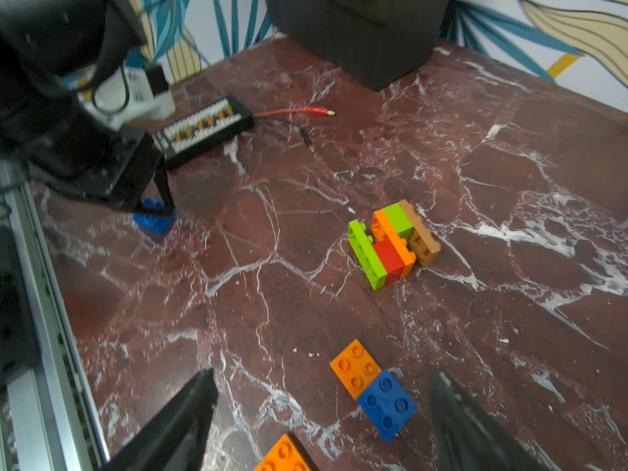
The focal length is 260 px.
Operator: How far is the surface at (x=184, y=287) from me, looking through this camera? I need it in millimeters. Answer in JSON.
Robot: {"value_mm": 288}
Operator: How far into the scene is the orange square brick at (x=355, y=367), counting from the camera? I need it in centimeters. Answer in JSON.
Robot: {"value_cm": 22.8}
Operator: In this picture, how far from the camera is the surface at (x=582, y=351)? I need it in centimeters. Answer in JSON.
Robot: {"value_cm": 23.0}
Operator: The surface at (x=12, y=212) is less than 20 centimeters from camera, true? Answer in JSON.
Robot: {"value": false}
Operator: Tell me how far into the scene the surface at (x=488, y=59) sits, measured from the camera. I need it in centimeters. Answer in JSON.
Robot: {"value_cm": 45.9}
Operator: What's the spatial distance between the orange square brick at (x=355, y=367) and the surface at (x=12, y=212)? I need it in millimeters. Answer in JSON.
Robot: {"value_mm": 472}
